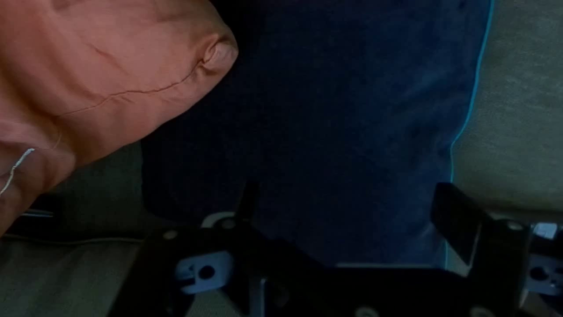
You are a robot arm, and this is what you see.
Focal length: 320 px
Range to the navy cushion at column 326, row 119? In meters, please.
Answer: 0.311m.
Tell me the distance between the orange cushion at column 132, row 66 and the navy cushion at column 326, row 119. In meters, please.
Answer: 0.179m.
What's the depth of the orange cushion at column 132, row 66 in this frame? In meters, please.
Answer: 0.276m.
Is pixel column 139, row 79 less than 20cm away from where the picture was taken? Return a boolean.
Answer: False
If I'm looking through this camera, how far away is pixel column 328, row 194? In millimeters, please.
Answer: 328mm.
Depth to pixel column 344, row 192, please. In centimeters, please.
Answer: 32.5cm.
